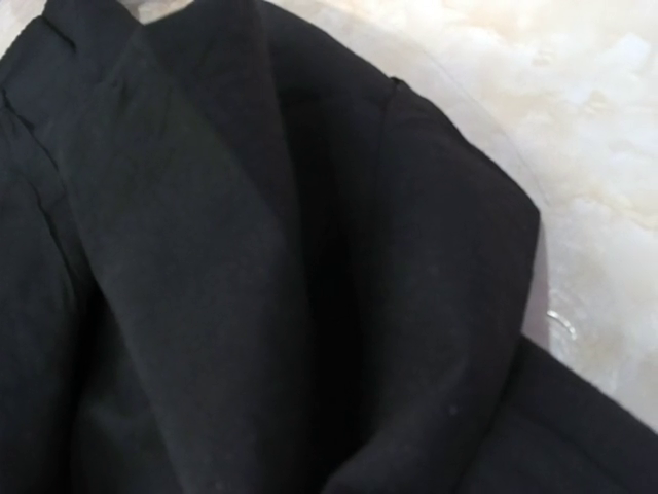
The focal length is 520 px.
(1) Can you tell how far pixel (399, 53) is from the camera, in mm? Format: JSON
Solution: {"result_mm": 210}
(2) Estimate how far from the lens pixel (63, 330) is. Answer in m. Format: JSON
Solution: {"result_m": 0.196}
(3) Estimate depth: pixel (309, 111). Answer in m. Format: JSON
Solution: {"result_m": 0.193}
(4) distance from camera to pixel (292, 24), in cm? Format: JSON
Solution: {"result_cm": 22.2}
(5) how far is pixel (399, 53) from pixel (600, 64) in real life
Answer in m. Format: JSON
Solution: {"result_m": 0.081}
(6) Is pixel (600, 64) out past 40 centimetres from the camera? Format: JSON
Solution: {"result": false}
